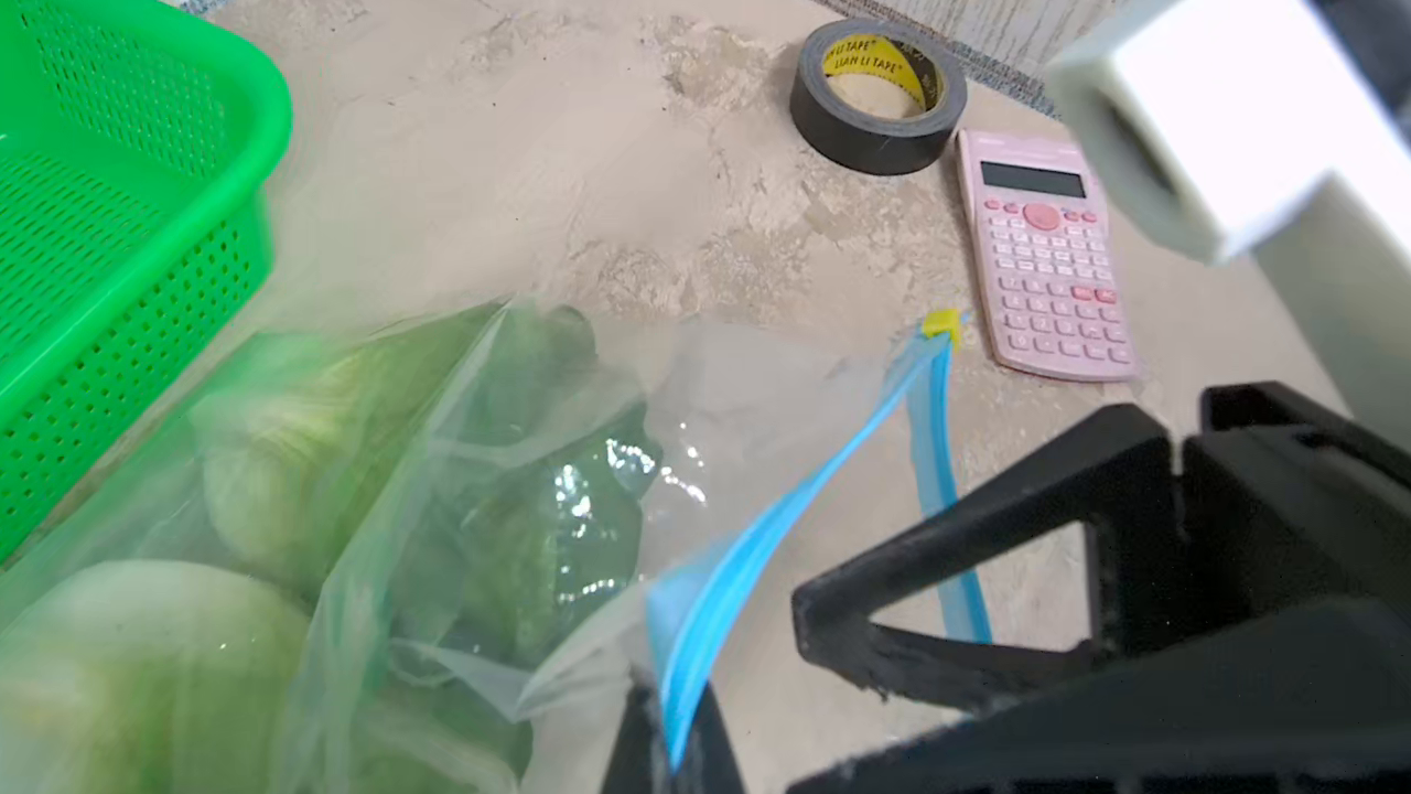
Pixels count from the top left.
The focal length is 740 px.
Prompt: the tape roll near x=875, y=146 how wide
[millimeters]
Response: 103 millimeters, roughly.

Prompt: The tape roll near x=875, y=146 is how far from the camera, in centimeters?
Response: Close to 44.4 centimeters.

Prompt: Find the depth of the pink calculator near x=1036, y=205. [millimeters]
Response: Around 439 millimeters.

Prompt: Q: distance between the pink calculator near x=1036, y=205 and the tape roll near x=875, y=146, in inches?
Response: Roughly 4.0 inches.

